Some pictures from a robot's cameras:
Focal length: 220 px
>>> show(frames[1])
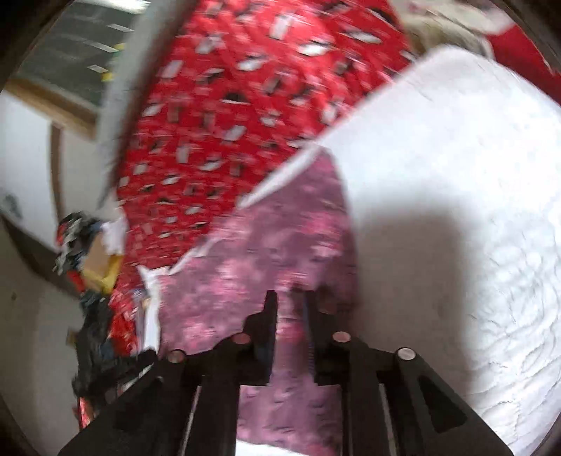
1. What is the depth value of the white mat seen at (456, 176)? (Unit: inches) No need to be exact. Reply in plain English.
The white mat seen at (456, 176) sits about 4 inches away.
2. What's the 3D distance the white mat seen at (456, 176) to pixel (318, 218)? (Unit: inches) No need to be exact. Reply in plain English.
Around 4 inches.
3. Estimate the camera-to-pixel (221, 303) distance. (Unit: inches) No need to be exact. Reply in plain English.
Roughly 9 inches.
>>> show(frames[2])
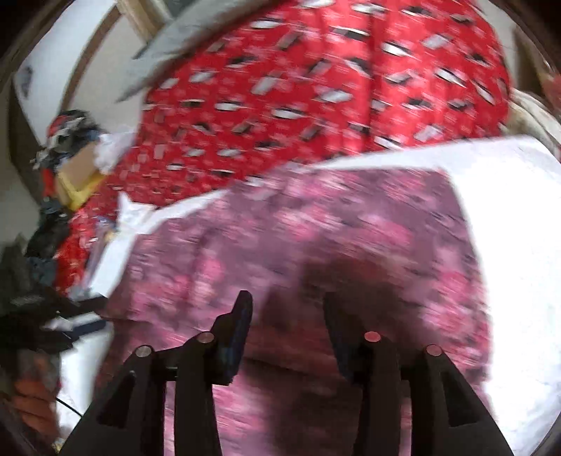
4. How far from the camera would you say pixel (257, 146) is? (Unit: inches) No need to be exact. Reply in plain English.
It's about 15 inches away.
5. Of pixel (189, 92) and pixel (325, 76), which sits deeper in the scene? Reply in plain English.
Pixel (189, 92), by depth.
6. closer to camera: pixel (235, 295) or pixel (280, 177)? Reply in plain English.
Pixel (235, 295), by the look of it.
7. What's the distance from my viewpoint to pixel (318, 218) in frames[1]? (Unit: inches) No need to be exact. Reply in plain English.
Close to 7 inches.
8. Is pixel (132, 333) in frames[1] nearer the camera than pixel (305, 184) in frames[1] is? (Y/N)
N
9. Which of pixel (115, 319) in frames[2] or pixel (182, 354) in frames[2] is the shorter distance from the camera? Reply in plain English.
The closer one is pixel (182, 354) in frames[2].
